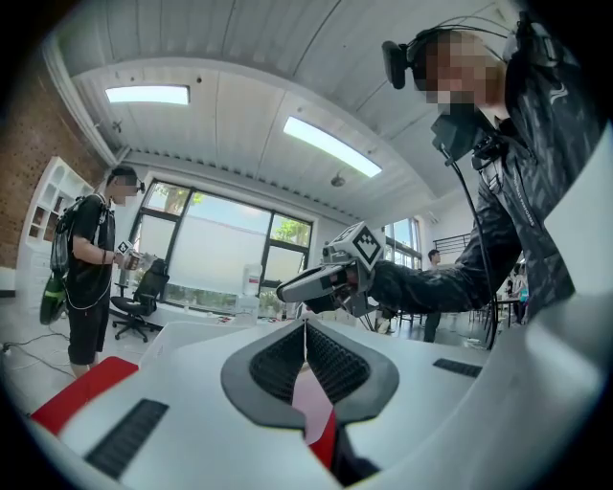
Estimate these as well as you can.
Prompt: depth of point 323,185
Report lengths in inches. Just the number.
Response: 113.9

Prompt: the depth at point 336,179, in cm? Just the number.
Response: 208.0

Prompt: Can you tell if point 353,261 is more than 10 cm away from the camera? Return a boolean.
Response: True

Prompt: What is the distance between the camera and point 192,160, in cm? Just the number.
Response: 223.1

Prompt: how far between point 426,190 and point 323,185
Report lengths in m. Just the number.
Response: 1.985

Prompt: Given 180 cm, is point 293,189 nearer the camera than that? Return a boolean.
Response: False

